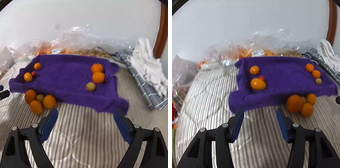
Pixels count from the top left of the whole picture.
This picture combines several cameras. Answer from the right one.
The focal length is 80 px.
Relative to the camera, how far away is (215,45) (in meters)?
0.311

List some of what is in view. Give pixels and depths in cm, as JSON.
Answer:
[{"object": "purple cloth", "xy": [281, 76], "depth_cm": 26.7}, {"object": "small yellow fruit", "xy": [318, 81], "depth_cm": 22.4}]

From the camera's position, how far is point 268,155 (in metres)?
0.101

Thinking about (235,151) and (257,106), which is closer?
(235,151)

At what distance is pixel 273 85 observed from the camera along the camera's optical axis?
0.761 ft

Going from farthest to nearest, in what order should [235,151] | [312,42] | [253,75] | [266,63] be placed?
1. [312,42]
2. [266,63]
3. [253,75]
4. [235,151]

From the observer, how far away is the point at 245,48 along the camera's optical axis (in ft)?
1.163

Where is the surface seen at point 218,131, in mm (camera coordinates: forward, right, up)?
(62, -38, -46)

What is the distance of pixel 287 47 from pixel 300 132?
415 mm

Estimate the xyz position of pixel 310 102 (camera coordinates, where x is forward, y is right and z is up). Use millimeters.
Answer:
(162, 135, -45)

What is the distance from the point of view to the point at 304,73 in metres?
0.280

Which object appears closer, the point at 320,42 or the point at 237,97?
the point at 237,97

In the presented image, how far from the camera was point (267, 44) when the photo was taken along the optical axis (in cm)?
37.5

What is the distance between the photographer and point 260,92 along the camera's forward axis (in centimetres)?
21.2

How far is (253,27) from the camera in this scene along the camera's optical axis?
1.168 ft

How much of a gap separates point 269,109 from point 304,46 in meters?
0.399

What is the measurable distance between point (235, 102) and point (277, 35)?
15.46 inches

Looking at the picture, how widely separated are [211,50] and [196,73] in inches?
9.21
